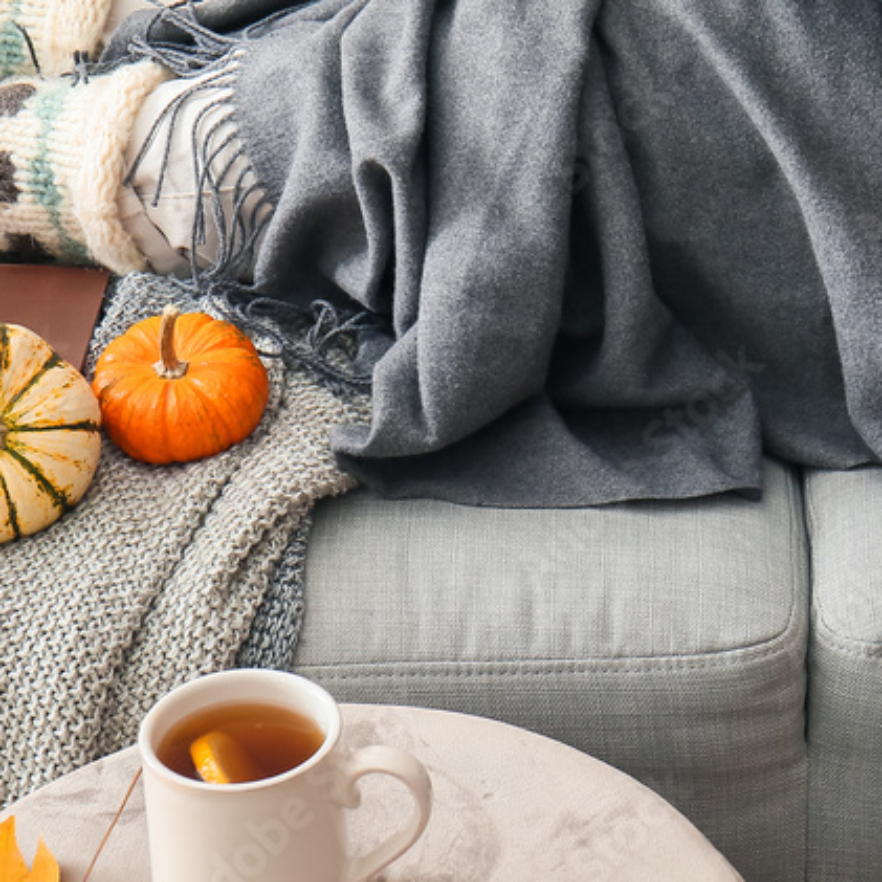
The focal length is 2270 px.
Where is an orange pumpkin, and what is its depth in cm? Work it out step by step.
Location: (179, 388)
Edge pixels: (97, 397), (267, 376)
Size in the image = sqrt((267 - 97)^2 + (397 - 376)^2) = 171 px
Real size: about 7.7 cm
Depth = focal length * real size / size in the image = 2270 * 7.7 / 171 = 102.2 cm
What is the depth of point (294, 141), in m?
1.098
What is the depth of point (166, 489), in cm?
101.0
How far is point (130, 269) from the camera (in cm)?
111.9
